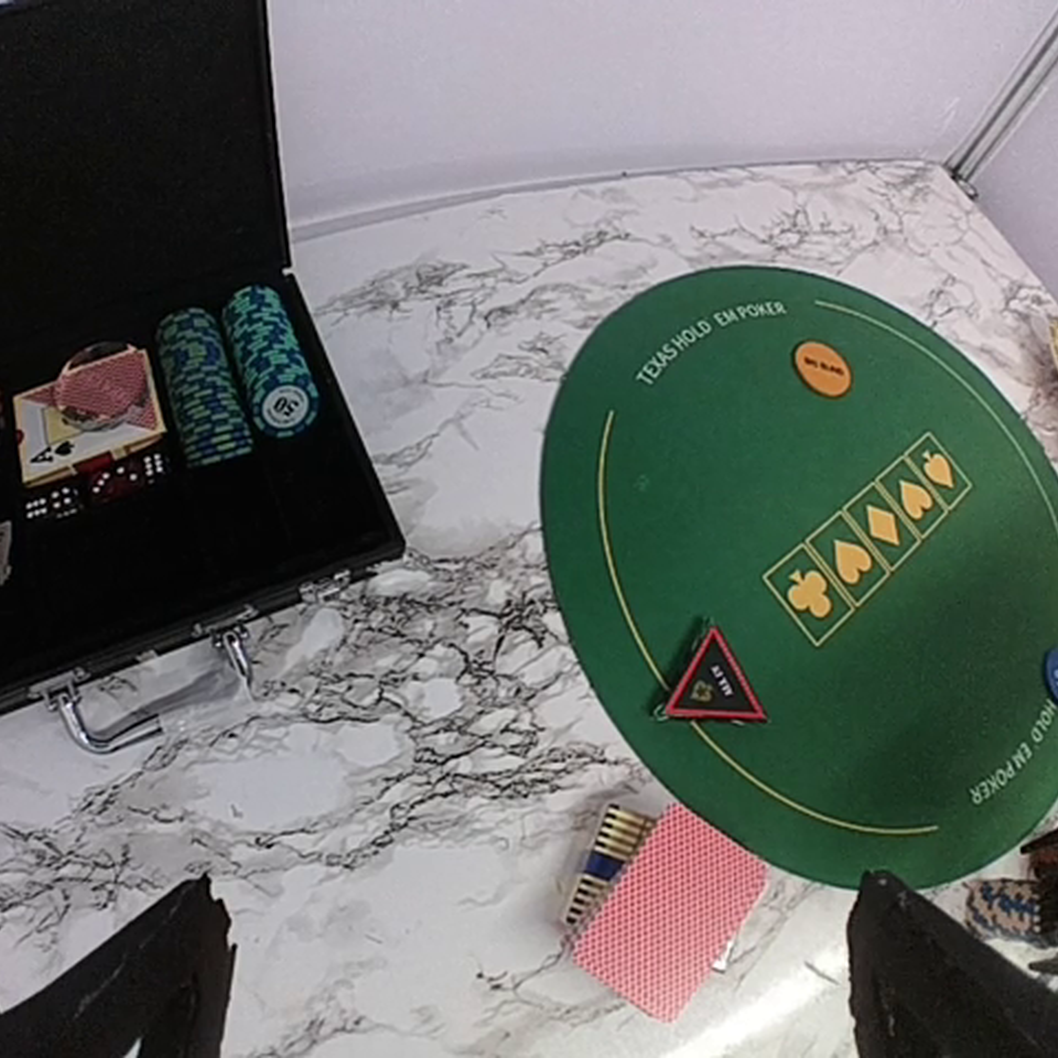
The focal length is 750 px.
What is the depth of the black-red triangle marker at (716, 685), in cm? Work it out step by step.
True span ~ 5.2 cm
Edges: (715, 720), (718, 629)
Span in the image = sqrt((718 - 715)**2 + (720 - 629)**2) = 91 px
Depth = focal length * true span / span in the image = 750 * 5.2 / 91 = 42.9 cm
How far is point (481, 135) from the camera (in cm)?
50.9
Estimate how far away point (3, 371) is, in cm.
36.7
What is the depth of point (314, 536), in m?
0.39
